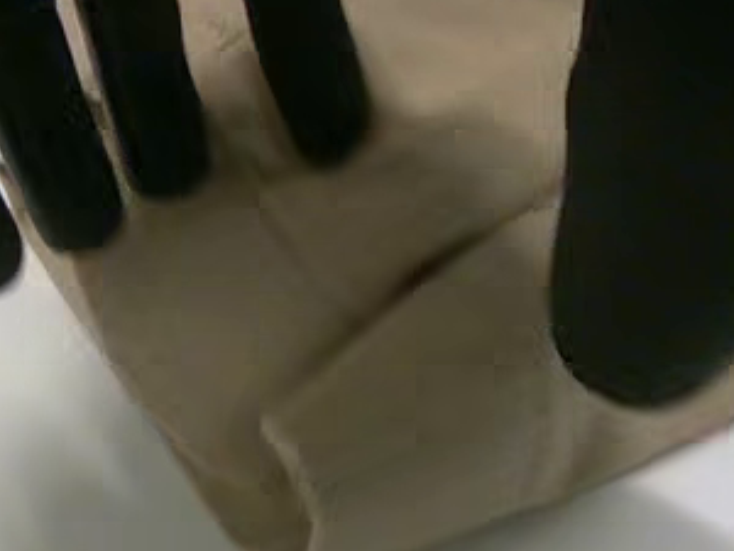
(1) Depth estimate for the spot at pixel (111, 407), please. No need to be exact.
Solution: approximately 0.20 m
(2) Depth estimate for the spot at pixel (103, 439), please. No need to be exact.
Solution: approximately 0.19 m
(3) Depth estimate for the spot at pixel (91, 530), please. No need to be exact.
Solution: approximately 0.17 m
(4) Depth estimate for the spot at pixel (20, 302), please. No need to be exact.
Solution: approximately 0.25 m
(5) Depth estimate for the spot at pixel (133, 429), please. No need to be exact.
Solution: approximately 0.19 m
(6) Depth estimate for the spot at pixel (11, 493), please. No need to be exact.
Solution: approximately 0.19 m
